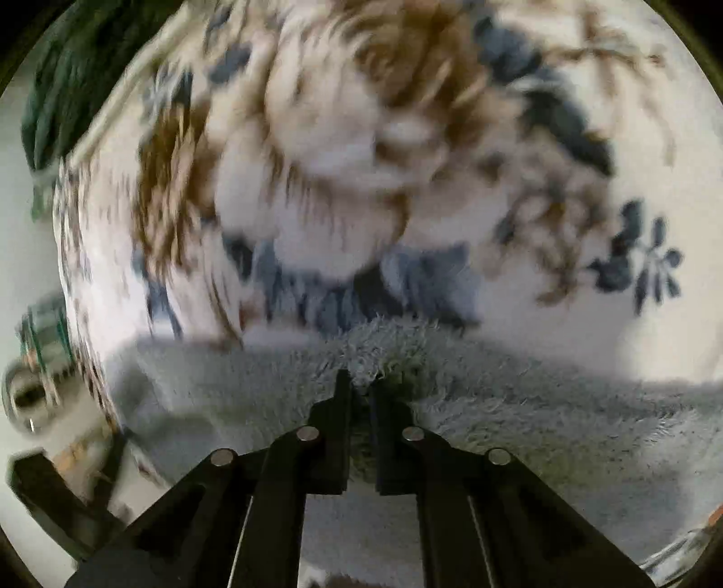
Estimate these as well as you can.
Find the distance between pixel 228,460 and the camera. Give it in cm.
6.2 cm
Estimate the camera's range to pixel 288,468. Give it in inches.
2.4 in
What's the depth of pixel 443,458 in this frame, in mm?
65 mm
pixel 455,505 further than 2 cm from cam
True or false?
True
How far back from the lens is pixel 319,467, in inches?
2.7 in
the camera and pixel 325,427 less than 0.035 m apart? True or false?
False
